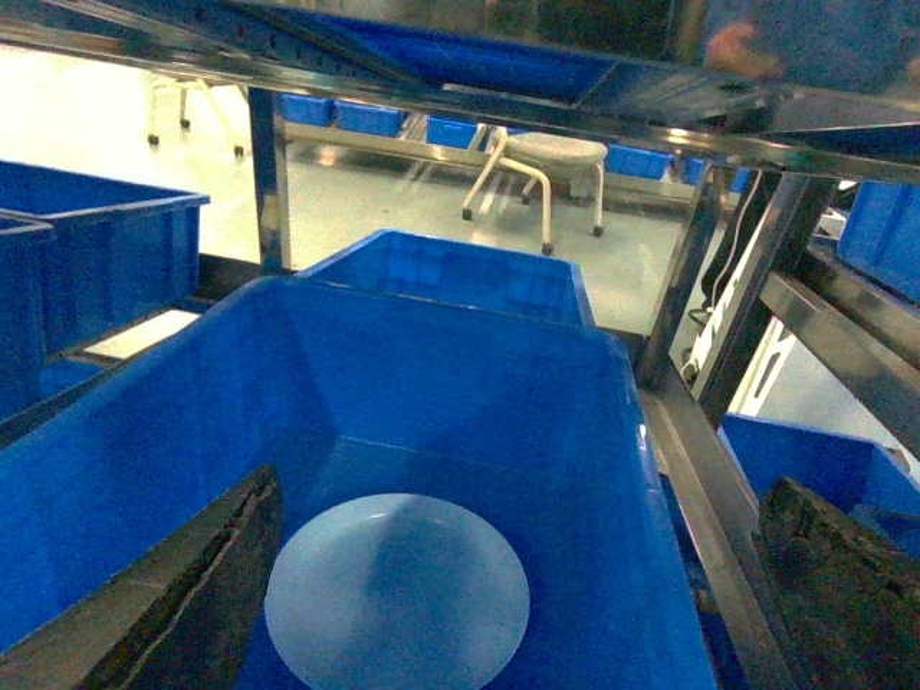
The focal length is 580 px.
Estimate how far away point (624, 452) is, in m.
0.377
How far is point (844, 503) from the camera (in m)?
1.123
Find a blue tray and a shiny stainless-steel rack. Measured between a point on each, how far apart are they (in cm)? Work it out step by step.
Blue tray: at (394, 262), depth ≈ 96.9 cm
Shiny stainless-steel rack: at (807, 273), depth ≈ 77.9 cm
Gap in the image plane ≈ 58.6 cm
Depth gap = 96.9 - 77.9 = 19.0 cm
Straight-line distance = √(gap in the image plane² + depth gap²) = √(58.6² + 19.0²) = 61.6 cm
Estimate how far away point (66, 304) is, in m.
0.714
